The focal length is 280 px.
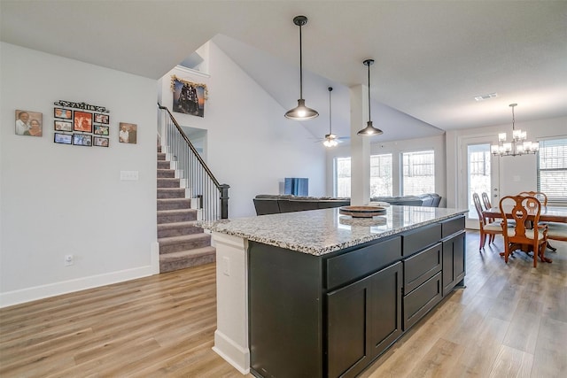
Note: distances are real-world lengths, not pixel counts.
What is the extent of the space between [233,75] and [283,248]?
21.3 ft

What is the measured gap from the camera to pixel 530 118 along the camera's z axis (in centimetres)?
578

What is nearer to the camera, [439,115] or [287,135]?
[439,115]

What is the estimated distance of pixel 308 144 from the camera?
351 inches

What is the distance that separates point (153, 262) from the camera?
3.53 metres

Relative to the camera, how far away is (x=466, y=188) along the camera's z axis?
270 inches

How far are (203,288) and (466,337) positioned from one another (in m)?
2.45

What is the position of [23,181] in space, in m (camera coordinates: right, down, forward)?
(-2.55, -0.07, 2.71)

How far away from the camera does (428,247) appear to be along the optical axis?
2234 mm

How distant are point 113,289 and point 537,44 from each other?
5.07 m

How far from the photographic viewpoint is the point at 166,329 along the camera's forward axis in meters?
2.17

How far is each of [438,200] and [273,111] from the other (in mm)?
4811

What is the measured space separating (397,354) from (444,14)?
2.65 meters

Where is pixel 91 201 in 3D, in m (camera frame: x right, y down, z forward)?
(-2.14, 0.14, 3.09)

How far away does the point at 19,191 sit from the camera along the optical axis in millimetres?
2693

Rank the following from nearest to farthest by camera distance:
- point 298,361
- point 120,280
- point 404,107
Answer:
point 298,361
point 120,280
point 404,107

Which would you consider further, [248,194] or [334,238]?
[248,194]

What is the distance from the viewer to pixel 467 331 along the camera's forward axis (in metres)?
2.13

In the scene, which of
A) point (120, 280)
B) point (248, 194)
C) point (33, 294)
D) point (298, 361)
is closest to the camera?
point (298, 361)

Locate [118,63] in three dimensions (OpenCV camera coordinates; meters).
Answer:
(-1.83, -1.40, 3.06)

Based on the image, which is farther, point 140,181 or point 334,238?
point 140,181

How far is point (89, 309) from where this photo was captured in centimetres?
255

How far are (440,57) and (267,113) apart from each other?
16.9ft
